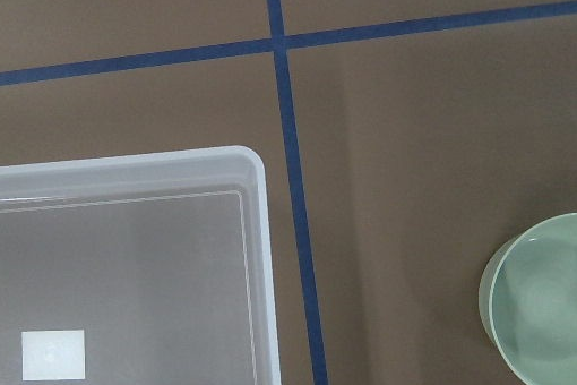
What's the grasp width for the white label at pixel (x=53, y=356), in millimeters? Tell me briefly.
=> The width of the white label at pixel (x=53, y=356) is 45 mm.
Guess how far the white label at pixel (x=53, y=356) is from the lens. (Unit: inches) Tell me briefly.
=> From the viewpoint of this photo, the white label at pixel (x=53, y=356) is 14.7 in away.
